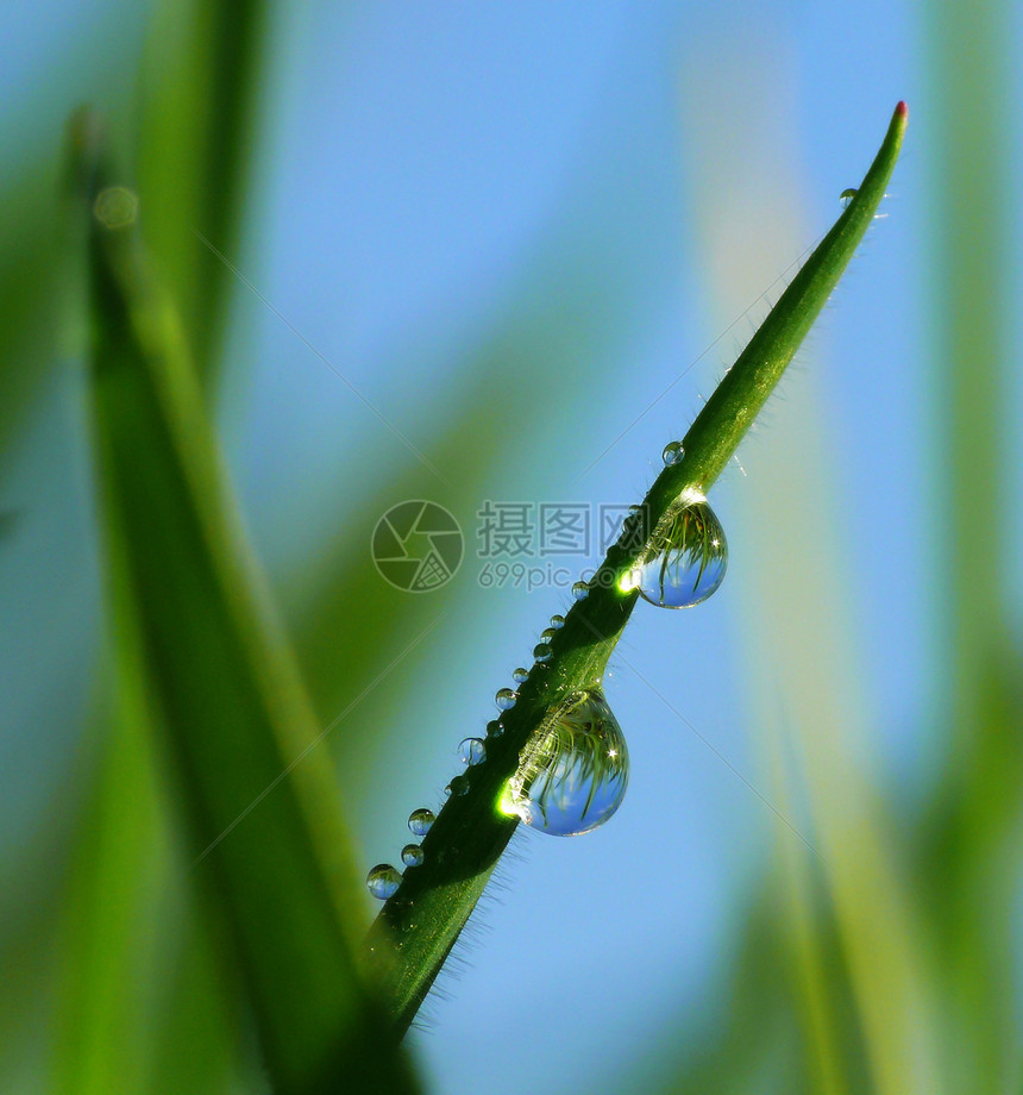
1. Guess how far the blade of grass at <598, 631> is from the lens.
0.032 metres
